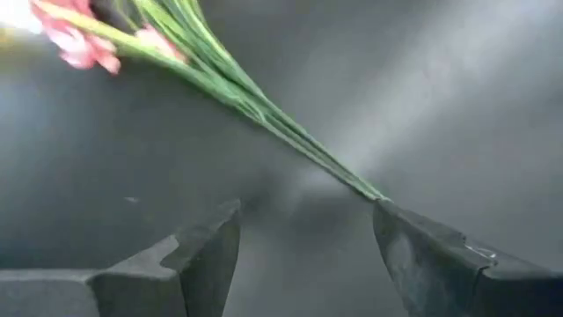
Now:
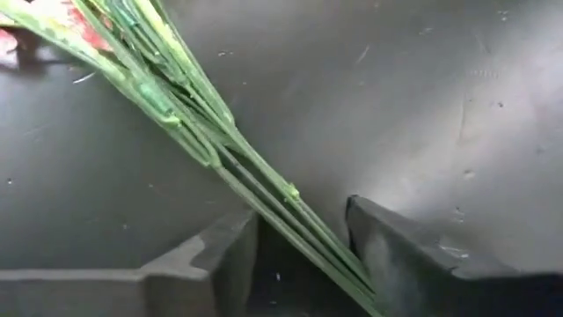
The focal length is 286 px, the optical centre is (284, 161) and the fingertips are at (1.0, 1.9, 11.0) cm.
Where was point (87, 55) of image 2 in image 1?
[177, 66]
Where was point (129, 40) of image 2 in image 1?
[202, 54]
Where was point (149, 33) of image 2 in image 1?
[210, 47]
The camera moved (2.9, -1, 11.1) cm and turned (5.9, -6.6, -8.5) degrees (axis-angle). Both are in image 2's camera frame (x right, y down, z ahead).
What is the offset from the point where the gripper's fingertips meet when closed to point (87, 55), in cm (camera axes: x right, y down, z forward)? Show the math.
Match in image 1: (177, 66)
Lens distortion: small
Without the rotation = (177, 66) rotated by (-5.9, 6.6, 8.5) degrees = (228, 89)
Parallax in x = 228 - 87 = 141 px
Pixels from centre = 228 - 284 = -56 px
Depth = (focal length * move right - pixels from centre * move ahead) / parallax = (286 * 2.9 - (-56) * 11.1) / 141 = (829.4 - (-621.6)) / 141 = 1451 / 141 = 10.3 cm
Right of the camera = (x - centre x) * depth / focal length = (87 - 284) * 10.3 / 286 = -7.1 cm
Down from the camera = (y - centre y) * depth / focal length = (55 - 161) * 10.3 / 286 = -3.8 cm
From the fingertips = (right, down, depth) - fingertips = (-7.1, -3.8, 10.3) - (1.0, 1.9, 11.0) = (-8.1, -5.7, -0.7) cm
Between the fingers? no
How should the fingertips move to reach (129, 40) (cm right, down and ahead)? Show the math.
Match in image 1: (202, 54)
Lens distortion: small
Without the rotation = (202, 54) rotated by (-5.9, 6.6, 8.5) degrees = (252, 80)
Parallax in x = 252 - 129 = 123 px
Pixels from centre = 252 - 284 = -32 px
Depth = (focal length * move right - pixels from centre * move ahead) / parallax = (286 * 2.9 - (-32) * 11.1) / 123 = (829.4 - (-355.2)) / 123 = 1184.6 / 123 = 9.6 cm
Right of the camera = (x - centre x) * depth / focal length = (129 - 284) * 9.6 / 286 = -5.2 cm
Down from the camera = (y - centre y) * depth / focal length = (40 - 161) * 9.6 / 286 = -4.1 cm
From the fingertips = (right, down, depth) - fingertips = (-5.2, -4.1, 9.6) - (1.0, 1.9, 11.0) = (-6.2, -6.0, -1.4) cm
Between the fingers? no
